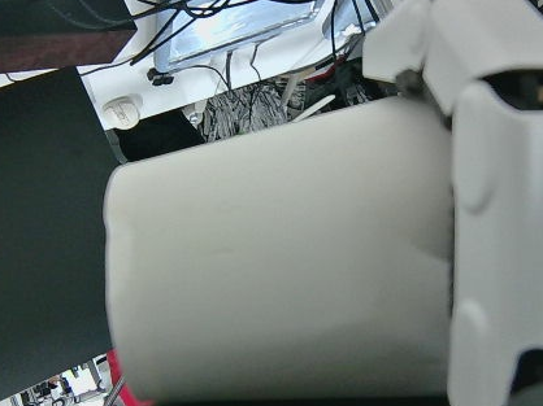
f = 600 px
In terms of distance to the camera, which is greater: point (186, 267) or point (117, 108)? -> point (117, 108)
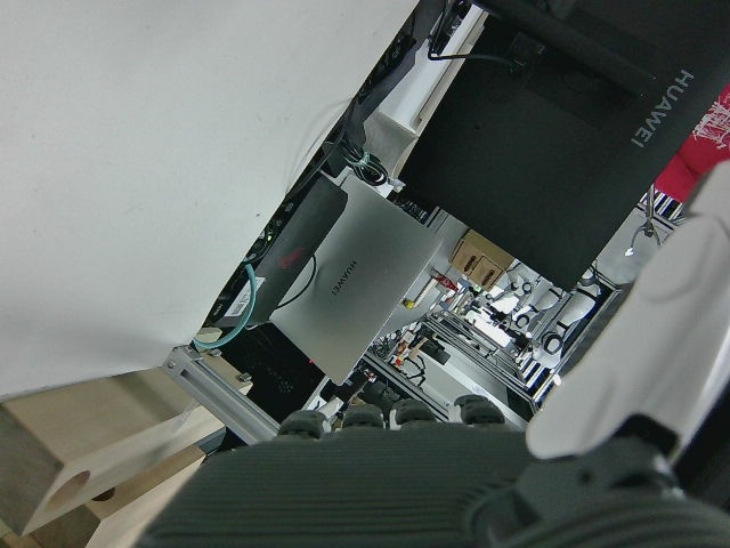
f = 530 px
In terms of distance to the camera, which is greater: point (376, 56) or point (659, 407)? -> point (376, 56)
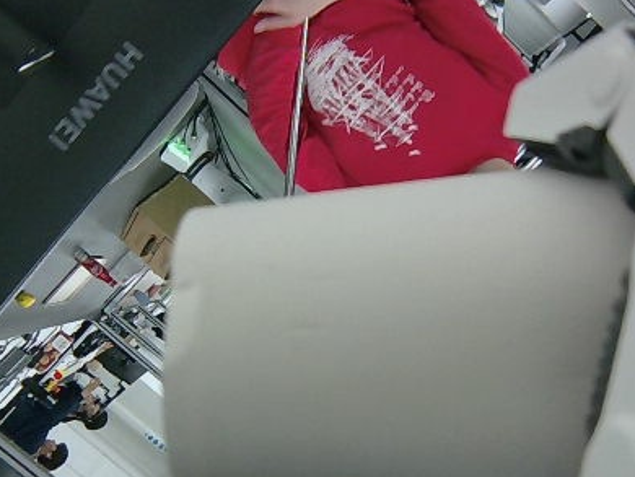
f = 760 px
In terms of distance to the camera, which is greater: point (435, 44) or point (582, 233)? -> point (435, 44)
